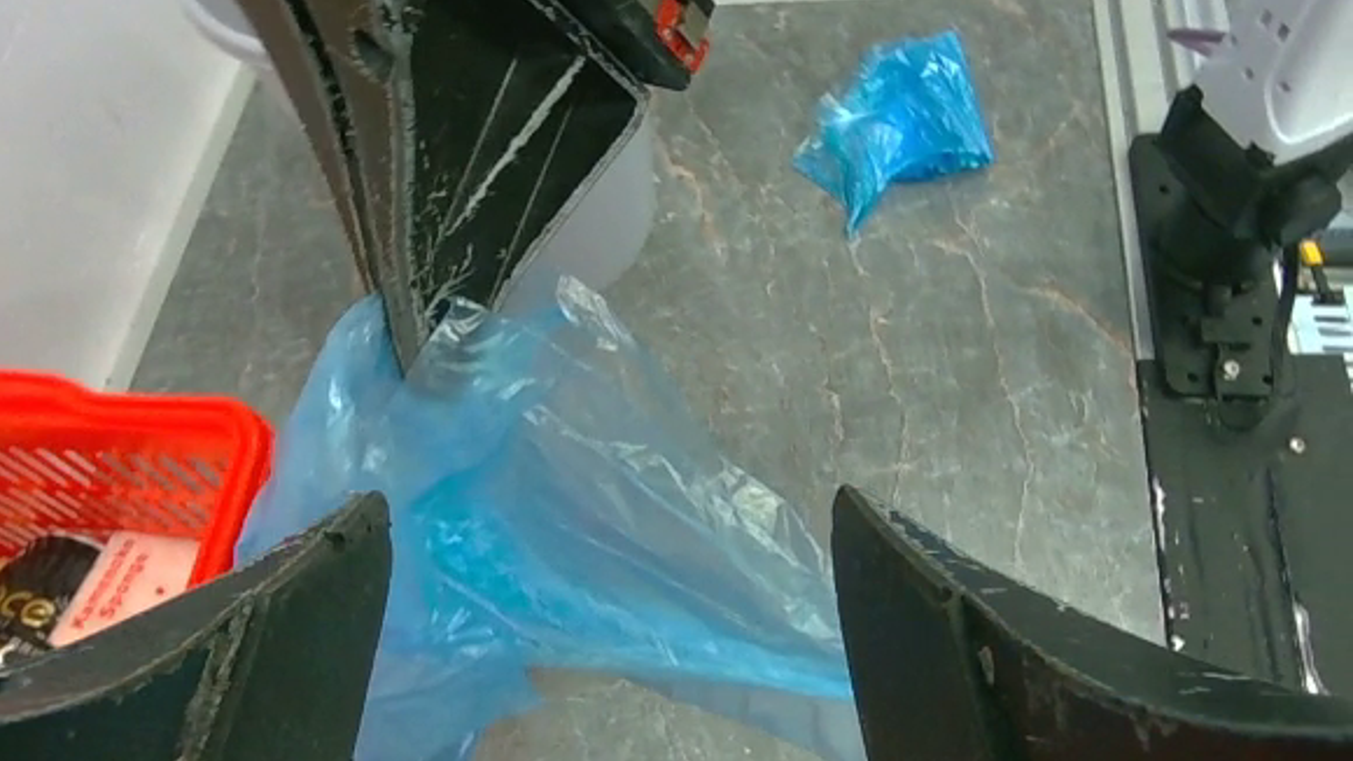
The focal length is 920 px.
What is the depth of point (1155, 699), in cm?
7.0
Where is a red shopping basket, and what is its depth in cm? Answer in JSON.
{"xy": [29, 456], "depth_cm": 42.4}
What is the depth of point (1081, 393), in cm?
55.9
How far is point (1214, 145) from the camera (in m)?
0.474
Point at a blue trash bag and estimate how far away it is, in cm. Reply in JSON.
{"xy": [903, 122], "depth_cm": 64.2}
